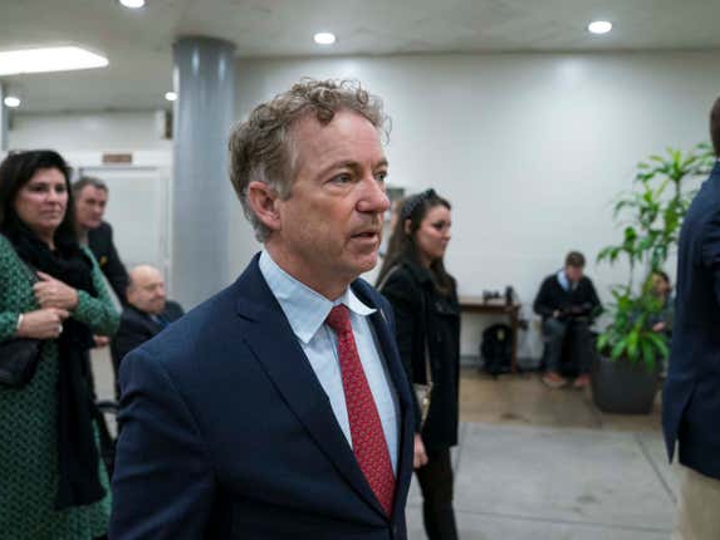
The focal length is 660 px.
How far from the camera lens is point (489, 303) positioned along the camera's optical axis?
6.87m

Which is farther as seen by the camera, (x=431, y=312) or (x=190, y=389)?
(x=431, y=312)

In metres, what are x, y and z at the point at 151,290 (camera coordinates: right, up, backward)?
(-1.02, -0.10, -3.20)

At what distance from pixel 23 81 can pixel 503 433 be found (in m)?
7.46

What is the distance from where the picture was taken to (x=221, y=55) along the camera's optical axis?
6764 mm

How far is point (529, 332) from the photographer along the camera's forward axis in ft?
23.9

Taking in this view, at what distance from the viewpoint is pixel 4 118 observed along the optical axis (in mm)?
8860

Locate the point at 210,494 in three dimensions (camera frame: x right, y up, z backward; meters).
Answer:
(-0.20, -0.30, -0.86)

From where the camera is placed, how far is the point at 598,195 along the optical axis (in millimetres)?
7076

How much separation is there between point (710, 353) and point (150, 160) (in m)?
7.91

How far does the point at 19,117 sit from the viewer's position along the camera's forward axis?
34.9 feet

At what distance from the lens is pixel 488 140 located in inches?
285

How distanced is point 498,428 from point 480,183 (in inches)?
125

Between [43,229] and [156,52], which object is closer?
[43,229]

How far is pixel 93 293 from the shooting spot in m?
2.32

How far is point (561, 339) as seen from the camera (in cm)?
660

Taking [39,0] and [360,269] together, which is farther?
[39,0]

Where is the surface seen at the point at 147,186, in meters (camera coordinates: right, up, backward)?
(-2.80, 1.10, -8.61)

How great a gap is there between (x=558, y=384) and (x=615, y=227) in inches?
73.7

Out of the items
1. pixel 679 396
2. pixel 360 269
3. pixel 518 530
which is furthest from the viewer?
pixel 518 530

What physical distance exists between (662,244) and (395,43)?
334 centimetres

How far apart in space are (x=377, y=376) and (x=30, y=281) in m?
1.36

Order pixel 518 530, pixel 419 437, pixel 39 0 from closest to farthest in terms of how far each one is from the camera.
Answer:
pixel 419 437 → pixel 518 530 → pixel 39 0
